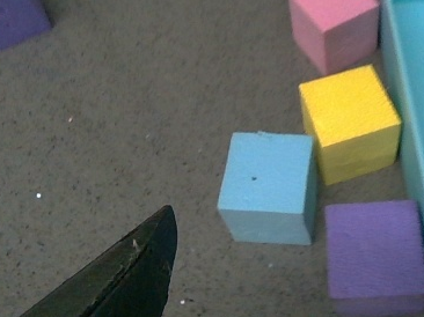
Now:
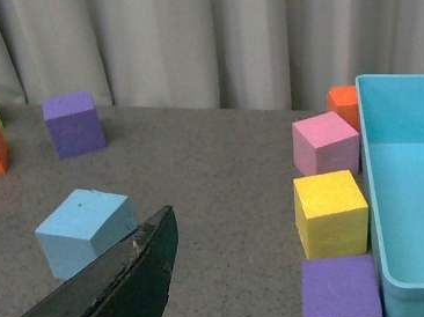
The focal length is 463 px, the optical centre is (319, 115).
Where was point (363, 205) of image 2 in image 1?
[394, 121]
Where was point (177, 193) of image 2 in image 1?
[153, 93]
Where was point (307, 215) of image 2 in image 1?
[323, 140]
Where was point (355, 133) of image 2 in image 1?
[372, 4]
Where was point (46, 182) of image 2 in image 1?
out of view
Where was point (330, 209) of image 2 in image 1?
[352, 131]
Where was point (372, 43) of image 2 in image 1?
out of view
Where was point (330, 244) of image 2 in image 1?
[352, 164]
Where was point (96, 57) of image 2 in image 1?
out of view
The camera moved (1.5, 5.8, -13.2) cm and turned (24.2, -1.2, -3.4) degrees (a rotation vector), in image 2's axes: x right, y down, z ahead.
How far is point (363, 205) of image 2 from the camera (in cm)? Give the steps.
In image 1: (394, 121)
Lens distortion: small
With the camera's turn undone = (394, 121) rotated by (-24.2, 1.2, 3.4) degrees = (406, 336)
Parallax in y = 336 - 205 = 131 px
Pixels from centre = 336 - 115 = 221 px
Depth = (focal length * move down - pixels from centre * move ahead) / parallax = (463 * 5.8 - 221 * (-13.2)) / 131 = (2685.4 - (-2917.2)) / 131 = 5602.6 / 131 = 42.8 cm
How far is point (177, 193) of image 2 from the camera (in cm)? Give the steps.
In image 1: (153, 93)
Lens distortion: small
With the camera's turn undone = (153, 93) rotated by (-24.2, 1.2, 3.4) degrees = (149, 286)
Parallax in y = 286 - 193 = 93 px
Pixels from centre = 286 - 115 = 171 px
Depth = (focal length * move down - pixels from centre * move ahead) / parallax = (463 * 5.8 - 171 * (-13.2)) / 93 = (2685.4 - (-2257.2)) / 93 = 4942.6 / 93 = 53.1 cm
